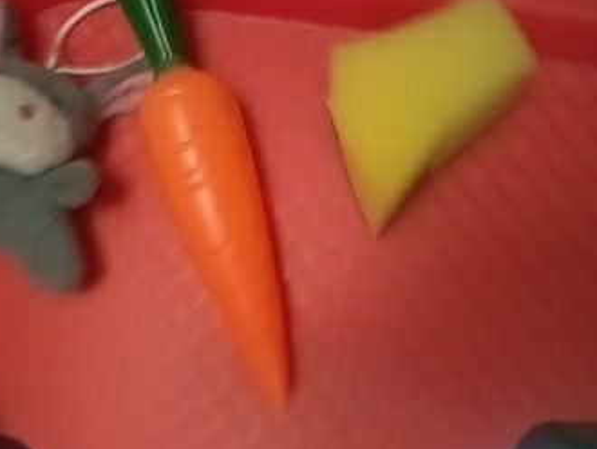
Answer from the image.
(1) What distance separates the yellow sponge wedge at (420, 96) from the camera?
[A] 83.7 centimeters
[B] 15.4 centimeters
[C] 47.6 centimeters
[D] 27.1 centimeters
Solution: [B]
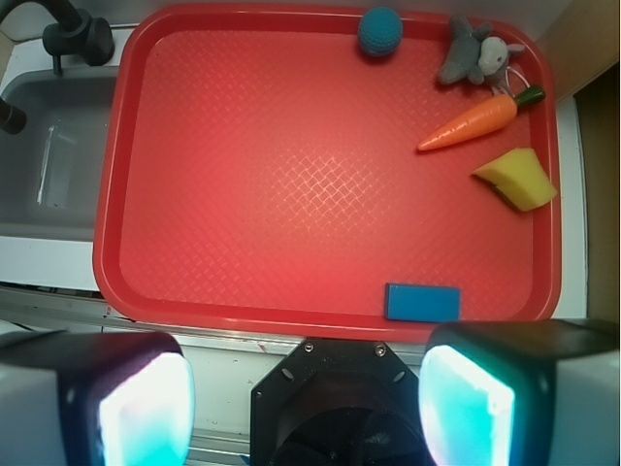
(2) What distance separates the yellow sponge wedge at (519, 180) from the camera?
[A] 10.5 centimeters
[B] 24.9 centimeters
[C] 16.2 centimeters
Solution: [B]
